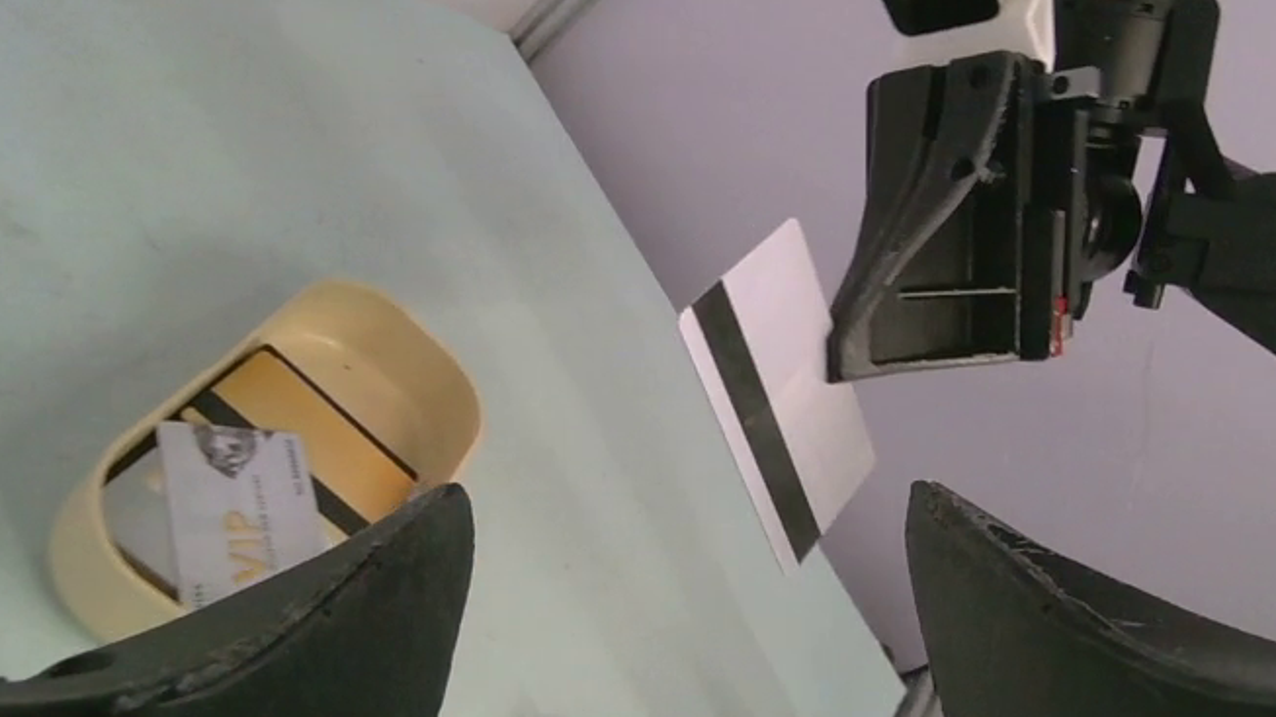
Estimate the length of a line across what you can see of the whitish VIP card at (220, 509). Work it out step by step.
True size ~ 5.2 cm
Edges: (168, 517), (313, 496)
Apparent size = sqrt((313 - 168)**2 + (517 - 496)**2) = 147 px
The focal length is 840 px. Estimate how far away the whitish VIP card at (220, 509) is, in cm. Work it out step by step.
Distance from the camera = focal length * true size / apparent size = 840 * 5.2 / 147 = 29.7 cm
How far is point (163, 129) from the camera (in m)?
0.404
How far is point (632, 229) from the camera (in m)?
0.834
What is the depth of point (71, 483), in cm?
28.8
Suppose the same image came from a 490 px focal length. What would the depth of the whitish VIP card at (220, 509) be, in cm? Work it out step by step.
Distance from the camera = focal length * true size / apparent size = 490 * 5.2 / 147 = 17.3 cm
